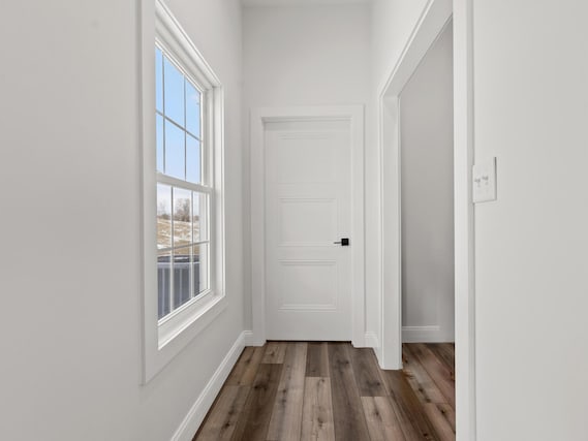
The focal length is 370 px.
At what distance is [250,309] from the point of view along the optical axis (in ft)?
10.6

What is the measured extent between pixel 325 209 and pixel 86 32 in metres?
2.42

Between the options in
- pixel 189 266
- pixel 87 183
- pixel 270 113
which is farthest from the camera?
pixel 270 113

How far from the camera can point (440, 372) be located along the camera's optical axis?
259 cm

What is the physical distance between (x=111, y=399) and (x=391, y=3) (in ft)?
8.30

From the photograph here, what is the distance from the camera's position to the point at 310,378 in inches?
98.9

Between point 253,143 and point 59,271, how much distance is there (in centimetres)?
241

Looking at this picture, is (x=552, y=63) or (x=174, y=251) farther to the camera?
(x=174, y=251)

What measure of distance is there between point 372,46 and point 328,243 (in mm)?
1710

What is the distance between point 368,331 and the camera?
3133mm

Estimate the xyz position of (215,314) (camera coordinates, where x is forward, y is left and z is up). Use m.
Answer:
(2.32, 0.49, -0.59)

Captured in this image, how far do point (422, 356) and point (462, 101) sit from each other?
2.32 metres

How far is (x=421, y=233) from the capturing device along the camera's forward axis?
3.21m

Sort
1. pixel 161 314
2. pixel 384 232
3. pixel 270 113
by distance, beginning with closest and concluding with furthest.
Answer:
pixel 161 314 → pixel 384 232 → pixel 270 113

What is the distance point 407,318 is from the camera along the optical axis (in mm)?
3230

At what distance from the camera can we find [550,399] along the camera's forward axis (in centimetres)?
76

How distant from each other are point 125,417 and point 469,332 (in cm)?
116

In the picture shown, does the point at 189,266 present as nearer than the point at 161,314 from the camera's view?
No

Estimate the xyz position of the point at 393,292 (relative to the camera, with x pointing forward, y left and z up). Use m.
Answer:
(2.68, -0.73, -0.53)

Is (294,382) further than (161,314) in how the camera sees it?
Yes

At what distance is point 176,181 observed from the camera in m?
1.91

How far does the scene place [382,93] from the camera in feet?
8.61

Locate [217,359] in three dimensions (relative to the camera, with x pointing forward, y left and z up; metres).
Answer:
(2.39, 0.49, -0.91)
